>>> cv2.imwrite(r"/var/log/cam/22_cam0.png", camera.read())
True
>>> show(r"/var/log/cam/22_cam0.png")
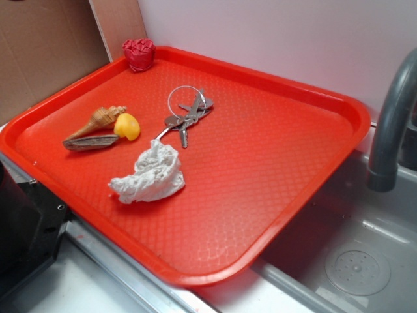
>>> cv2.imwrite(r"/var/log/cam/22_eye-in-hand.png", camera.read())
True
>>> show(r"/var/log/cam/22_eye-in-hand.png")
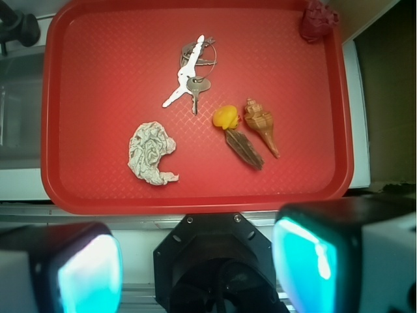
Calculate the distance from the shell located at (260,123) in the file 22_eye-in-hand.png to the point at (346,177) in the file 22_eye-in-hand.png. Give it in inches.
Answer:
Around 5.4 inches, point to point.
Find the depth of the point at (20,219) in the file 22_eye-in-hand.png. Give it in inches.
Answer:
Somewhere near 11.9 inches.
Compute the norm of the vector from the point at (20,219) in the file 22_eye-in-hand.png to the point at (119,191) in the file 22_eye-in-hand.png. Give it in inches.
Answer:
About 6.6 inches apart.
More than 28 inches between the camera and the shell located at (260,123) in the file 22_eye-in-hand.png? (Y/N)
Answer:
N
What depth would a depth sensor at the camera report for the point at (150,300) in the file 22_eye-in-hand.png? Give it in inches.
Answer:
That's 11.4 inches.
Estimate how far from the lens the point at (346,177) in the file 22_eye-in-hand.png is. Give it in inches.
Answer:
11.1 inches from the camera.
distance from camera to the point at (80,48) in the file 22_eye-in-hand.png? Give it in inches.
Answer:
11.9 inches or so.
